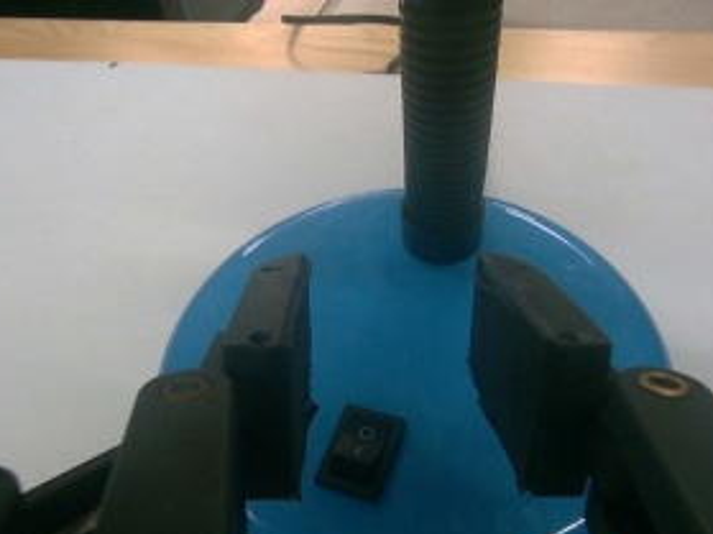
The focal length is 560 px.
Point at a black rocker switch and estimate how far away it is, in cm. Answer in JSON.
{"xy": [359, 461], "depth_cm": 12.7}
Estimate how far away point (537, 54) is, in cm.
37.4
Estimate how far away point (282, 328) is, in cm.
8.3
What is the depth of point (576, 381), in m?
0.075
